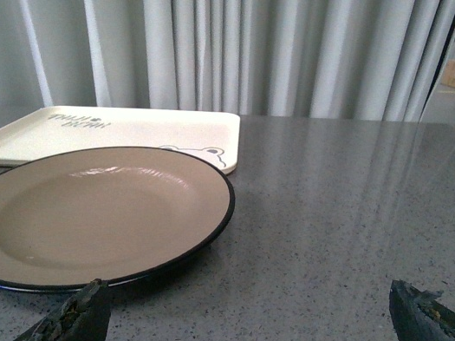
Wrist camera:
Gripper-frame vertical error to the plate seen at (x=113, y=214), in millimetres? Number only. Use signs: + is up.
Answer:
-93
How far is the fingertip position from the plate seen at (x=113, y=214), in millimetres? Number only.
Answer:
244
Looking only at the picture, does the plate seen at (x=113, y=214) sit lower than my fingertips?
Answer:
no
